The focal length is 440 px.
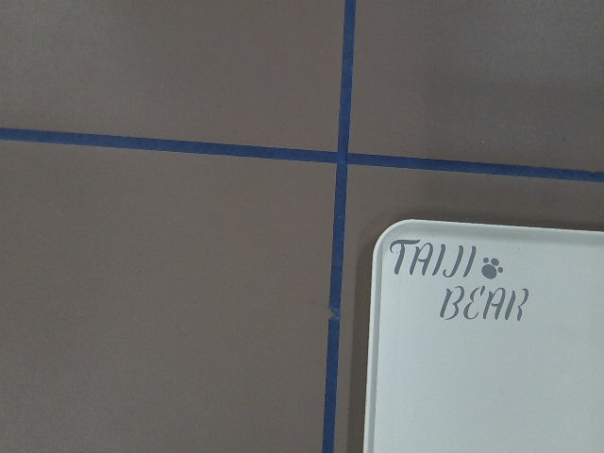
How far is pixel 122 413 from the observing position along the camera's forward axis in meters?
0.361

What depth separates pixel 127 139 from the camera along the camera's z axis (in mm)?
370

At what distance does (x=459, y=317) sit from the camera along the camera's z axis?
0.387 meters

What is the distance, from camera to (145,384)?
0.364 metres

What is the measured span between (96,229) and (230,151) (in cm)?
12.9

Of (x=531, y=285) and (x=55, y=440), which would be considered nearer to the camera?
(x=55, y=440)

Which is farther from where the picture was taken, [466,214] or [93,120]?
[466,214]

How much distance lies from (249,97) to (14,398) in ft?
1.035

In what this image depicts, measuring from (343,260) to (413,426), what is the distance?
0.511ft

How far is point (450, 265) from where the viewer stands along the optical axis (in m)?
0.388

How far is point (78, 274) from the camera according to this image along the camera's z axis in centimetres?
36.3

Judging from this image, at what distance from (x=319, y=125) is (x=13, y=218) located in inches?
10.48

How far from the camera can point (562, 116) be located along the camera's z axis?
0.405 m

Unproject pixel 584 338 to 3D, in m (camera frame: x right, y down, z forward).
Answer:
(0.256, 0.099, 0.396)

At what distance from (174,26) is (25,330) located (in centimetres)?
28.2

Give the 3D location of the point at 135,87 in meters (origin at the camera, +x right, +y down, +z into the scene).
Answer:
(-0.141, -0.120, 0.372)

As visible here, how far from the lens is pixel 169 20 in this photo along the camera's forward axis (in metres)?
0.376

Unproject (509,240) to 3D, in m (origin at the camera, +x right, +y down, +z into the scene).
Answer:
(0.185, 0.010, 0.393)

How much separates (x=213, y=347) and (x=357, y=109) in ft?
0.790

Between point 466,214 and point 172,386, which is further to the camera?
point 466,214

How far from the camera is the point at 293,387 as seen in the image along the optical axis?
37.4 centimetres
